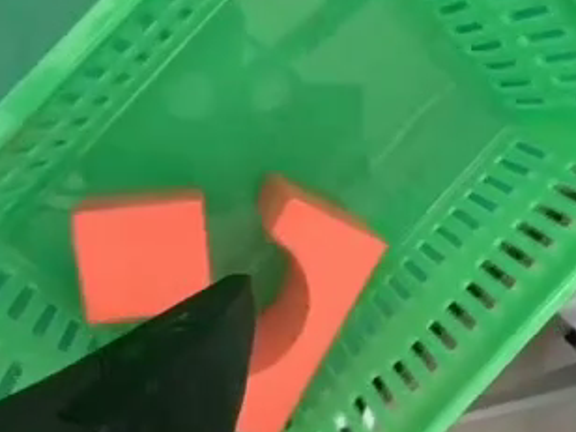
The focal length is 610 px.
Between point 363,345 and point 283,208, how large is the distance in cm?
4.6

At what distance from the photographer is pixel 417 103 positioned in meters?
0.17

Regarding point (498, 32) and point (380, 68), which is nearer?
point (498, 32)

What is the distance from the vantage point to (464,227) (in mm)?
167

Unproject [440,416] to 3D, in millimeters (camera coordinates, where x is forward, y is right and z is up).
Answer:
(130, 34, -44)

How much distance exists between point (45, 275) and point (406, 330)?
96 mm

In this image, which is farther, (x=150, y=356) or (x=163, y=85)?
(x=163, y=85)

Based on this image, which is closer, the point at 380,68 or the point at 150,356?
the point at 150,356

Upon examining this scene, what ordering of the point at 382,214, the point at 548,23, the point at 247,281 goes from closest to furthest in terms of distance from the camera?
the point at 247,281 → the point at 548,23 → the point at 382,214

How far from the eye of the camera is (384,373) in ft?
0.49

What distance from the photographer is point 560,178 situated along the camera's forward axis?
0.486 ft

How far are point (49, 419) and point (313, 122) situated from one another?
12.3 cm

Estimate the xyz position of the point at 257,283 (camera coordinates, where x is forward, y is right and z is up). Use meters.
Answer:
(0.179, -0.008, -0.019)

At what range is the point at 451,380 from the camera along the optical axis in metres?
0.13

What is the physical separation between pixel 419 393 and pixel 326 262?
0.124 feet

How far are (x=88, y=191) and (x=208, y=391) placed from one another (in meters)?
0.09

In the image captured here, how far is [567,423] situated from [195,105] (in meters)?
1.20

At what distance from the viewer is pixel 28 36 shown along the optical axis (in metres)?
0.15

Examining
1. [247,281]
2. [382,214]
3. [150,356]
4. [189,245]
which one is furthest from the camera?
[382,214]

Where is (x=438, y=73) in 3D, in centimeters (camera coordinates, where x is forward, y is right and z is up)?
(17.2, 4.4, 4.2)

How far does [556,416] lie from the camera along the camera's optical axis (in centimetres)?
111.6

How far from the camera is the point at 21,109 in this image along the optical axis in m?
0.10

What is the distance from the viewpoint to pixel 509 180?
16.5 cm
